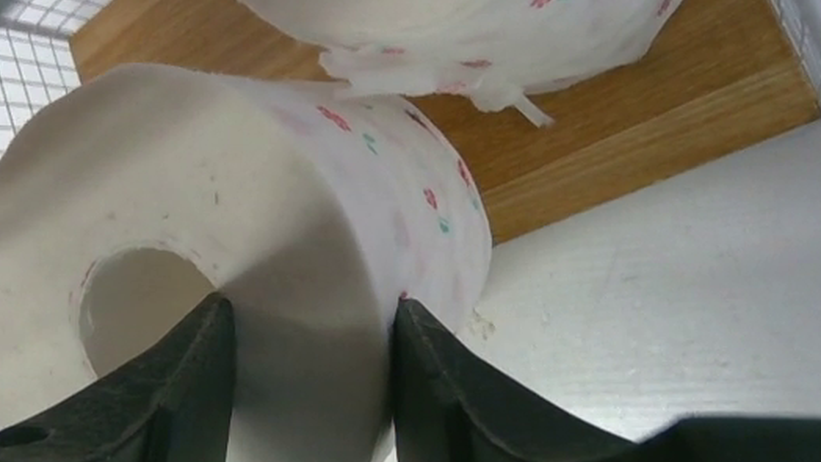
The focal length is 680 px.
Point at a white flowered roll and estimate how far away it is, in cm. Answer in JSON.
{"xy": [293, 210], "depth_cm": 12.5}
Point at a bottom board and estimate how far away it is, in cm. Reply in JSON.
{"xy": [638, 116], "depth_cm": 22.1}
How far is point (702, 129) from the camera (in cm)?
21.1
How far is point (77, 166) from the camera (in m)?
0.141
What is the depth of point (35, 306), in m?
0.151
